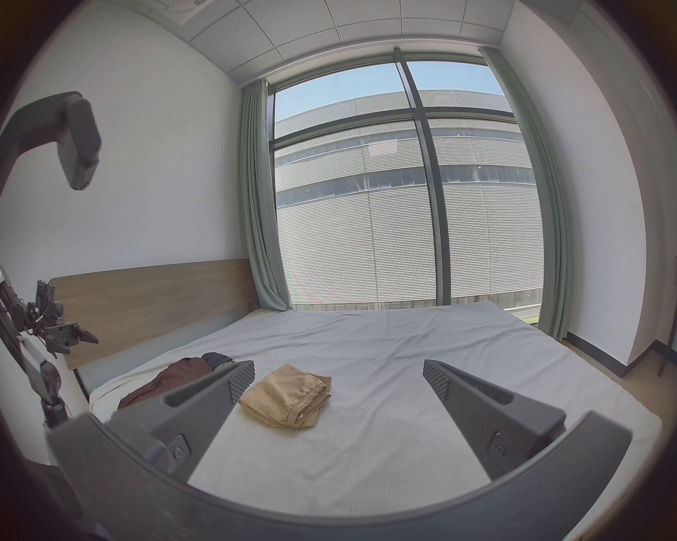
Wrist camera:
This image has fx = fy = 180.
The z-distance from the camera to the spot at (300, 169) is 155 cm.
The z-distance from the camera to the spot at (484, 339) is 66 cm.
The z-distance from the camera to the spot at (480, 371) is 48 cm.
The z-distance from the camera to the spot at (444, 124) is 117 cm.
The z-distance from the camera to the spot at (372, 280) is 149 cm.
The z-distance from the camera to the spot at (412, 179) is 135 cm.
